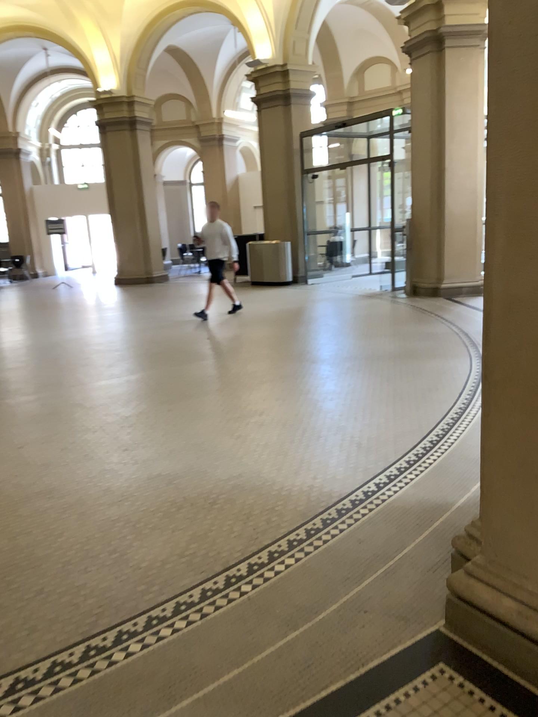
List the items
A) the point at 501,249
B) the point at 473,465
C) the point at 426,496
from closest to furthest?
the point at 501,249, the point at 426,496, the point at 473,465

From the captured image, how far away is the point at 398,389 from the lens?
16.0 ft

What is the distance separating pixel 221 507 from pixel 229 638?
3.41ft

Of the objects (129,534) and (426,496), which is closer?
(129,534)

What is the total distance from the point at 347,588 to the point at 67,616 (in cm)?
110

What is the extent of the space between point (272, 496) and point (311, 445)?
756 mm

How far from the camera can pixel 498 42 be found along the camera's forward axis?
5.50ft

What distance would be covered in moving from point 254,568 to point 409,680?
83 centimetres

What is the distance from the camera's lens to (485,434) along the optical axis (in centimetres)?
194

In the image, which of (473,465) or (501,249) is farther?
(473,465)

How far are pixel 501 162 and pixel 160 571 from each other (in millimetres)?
2057

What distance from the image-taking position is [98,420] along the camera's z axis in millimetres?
4676

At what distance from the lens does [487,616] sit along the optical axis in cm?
196

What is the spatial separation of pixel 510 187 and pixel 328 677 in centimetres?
161

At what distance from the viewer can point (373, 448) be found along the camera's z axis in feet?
12.5

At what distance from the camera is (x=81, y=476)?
3.64 metres

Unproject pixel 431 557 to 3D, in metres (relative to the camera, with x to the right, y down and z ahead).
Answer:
(0.69, 0.86, 2.58)

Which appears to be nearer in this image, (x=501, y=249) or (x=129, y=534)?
(x=501, y=249)

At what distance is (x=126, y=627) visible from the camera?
7.31ft

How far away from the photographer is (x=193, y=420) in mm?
4559

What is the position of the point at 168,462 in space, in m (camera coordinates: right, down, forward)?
(-0.65, 0.67, 3.80)

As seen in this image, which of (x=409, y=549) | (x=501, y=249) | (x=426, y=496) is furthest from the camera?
(x=426, y=496)

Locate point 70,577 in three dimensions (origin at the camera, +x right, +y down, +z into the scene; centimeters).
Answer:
(-86, 95, 258)
